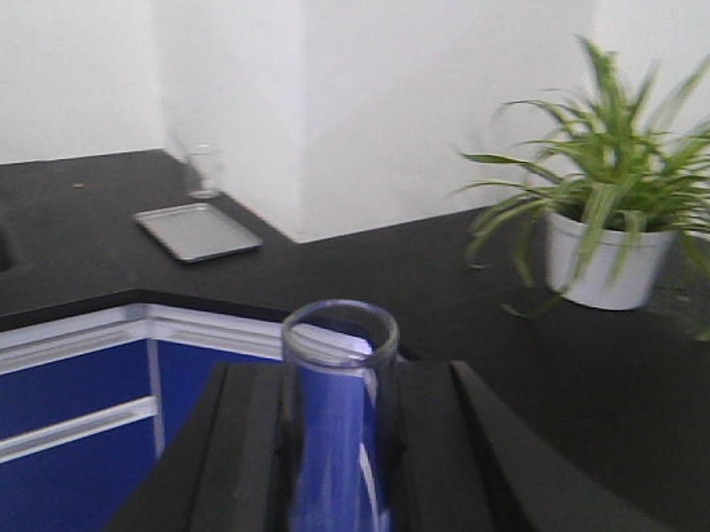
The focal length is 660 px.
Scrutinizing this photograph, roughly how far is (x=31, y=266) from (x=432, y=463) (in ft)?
3.42

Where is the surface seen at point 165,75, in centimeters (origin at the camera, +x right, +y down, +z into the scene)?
(-45.0, -45.2, 153.7)

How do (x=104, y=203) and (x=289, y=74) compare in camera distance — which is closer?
(x=289, y=74)

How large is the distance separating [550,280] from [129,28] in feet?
3.66

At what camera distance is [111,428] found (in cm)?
105.5

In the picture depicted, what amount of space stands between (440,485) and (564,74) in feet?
4.65

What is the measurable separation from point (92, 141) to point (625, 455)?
1.34m

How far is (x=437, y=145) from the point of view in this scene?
124.1 cm

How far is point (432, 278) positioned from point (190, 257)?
0.39 metres

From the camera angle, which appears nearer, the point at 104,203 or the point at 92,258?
the point at 92,258

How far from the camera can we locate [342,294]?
3.193 feet

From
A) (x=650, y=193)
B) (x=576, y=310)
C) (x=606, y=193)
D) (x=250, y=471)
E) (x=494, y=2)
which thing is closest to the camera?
(x=250, y=471)

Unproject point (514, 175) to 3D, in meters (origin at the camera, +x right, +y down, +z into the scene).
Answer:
(0.332, -0.189, 1.388)

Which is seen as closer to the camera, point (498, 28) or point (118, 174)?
point (498, 28)

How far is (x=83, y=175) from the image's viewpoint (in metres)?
1.42

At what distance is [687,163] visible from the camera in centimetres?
88.5

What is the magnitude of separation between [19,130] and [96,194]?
0.32m

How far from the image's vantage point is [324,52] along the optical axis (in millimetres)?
1031

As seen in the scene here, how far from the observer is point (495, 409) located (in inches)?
3.99

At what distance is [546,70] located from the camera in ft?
4.38

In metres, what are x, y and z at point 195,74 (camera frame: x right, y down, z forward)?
(-0.338, -0.408, 1.380)

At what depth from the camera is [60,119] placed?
150.2 cm

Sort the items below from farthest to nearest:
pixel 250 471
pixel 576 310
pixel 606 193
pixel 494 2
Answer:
pixel 494 2 → pixel 576 310 → pixel 606 193 → pixel 250 471
